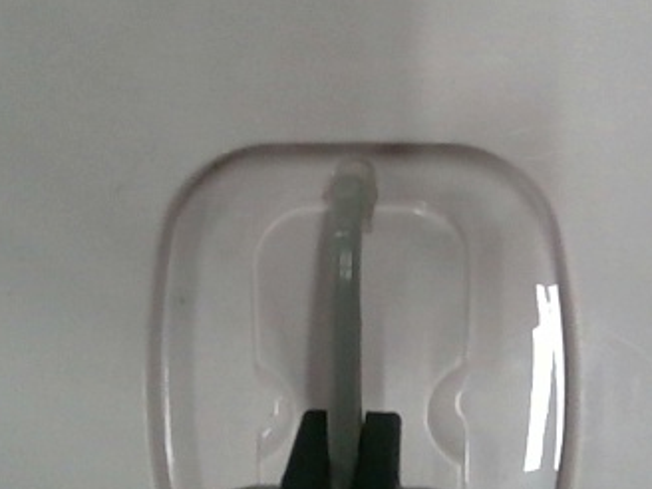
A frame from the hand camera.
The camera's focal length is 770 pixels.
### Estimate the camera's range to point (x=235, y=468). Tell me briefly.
19.2 cm from the camera.

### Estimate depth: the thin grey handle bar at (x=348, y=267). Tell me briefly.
Around 17.3 cm.

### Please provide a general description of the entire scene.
A see-through object with rounded corners lies on a plain, pale surface, with a bright reflection along its right side. A thin grey bar runs along its middle, and two dark gripper fingers are visible on either side of the bar at the bottom of the view.

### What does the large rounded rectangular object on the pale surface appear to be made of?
It appears to be made of clear plastic.

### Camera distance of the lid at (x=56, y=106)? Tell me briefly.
Maybe 17.8 cm.

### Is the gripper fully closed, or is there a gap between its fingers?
Slightly open, with a gap

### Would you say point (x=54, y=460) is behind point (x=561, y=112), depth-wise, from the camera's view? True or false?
true

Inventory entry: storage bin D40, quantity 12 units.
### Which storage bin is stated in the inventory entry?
The storage bin stated in the entry is D40.

